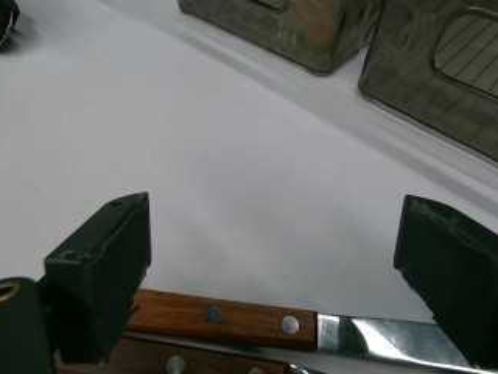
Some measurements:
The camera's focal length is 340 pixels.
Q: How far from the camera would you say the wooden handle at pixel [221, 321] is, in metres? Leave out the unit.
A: 0.118
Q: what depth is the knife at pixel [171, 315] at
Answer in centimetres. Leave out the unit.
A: 11.9
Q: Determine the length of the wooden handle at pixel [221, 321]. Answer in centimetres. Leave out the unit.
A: 6.3
